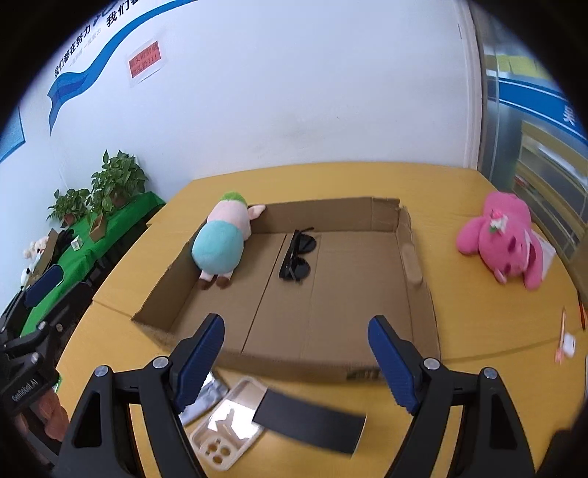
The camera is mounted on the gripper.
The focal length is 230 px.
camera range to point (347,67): 0.60 m.
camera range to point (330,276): 0.41 m.
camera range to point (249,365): 0.26 m.
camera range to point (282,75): 0.66 m.
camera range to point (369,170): 0.77 m.
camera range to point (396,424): 0.21 m.
